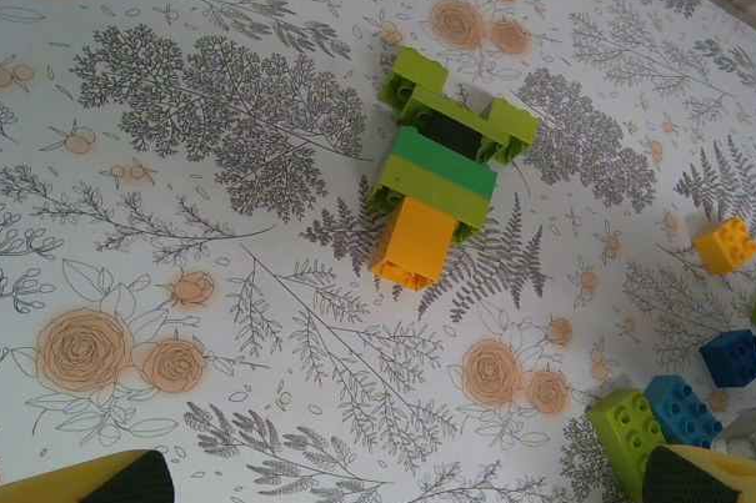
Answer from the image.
Q1. In the direction the gripper is pointing, how far off is the small orange brick seen at [725, 246], in cm? Leave out the unit.
A1. 26.2

Q2. do i go right to grab the small orange brick seen at [725, 246]?
A2. yes

Q3. Along the approach direction, how far is the carrot seen at [437, 180] past the fingertips, in cm? Leave out the unit.
A3. 20.1

Q4. Is the darker blue brick seen at [736, 357] positioned less than 15 centimetres from the arm's fingertips?
A4. no

Q5. Is the carrot seen at [437, 180] higher or lower than the gripper's aim point in the wrist camera, and by what distance, in cm?
A5. up: 1.0

